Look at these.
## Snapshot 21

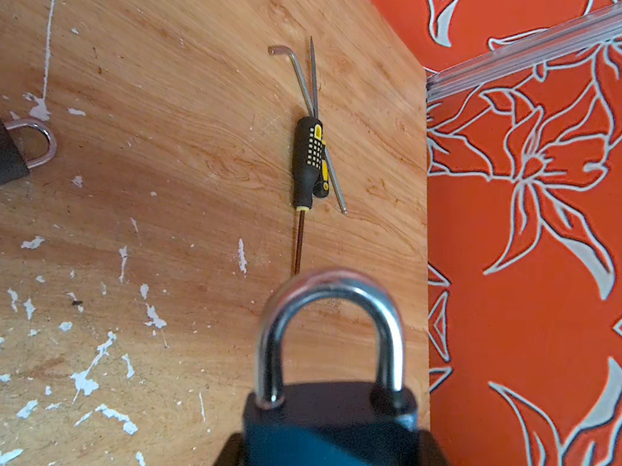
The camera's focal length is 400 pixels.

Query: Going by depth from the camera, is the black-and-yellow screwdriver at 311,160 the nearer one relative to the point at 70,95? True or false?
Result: false
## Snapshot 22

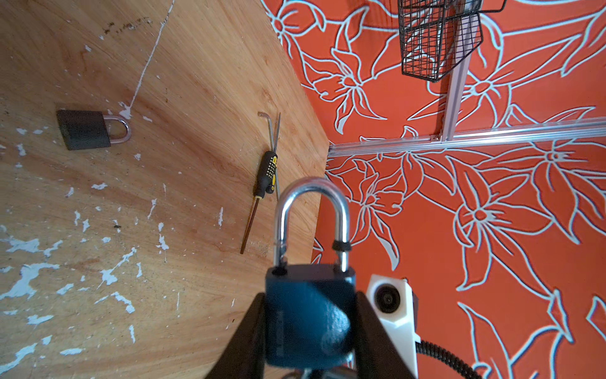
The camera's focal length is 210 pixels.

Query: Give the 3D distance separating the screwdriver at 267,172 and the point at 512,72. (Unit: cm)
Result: Around 60.7 centimetres.
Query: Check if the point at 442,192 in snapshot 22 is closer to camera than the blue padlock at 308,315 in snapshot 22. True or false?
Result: false
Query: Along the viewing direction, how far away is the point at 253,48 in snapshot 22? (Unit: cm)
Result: It's roughly 42.3 centimetres from the lens.
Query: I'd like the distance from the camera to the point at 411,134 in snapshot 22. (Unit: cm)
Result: It's roughly 73.8 centimetres from the lens.
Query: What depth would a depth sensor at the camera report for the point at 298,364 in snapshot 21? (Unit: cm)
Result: Estimated at 39.5 centimetres.
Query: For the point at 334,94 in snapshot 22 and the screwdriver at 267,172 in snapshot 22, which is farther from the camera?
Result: The point at 334,94 in snapshot 22 is the more distant one.
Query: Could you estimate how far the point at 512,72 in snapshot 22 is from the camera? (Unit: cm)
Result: It's 49.8 centimetres away.
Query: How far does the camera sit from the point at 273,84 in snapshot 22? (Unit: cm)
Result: Estimated at 48.5 centimetres.
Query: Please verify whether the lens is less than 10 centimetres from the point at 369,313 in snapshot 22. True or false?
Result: true
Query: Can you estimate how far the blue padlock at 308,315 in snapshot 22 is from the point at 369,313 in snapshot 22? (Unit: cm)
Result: Best guess: 2.3 centimetres.
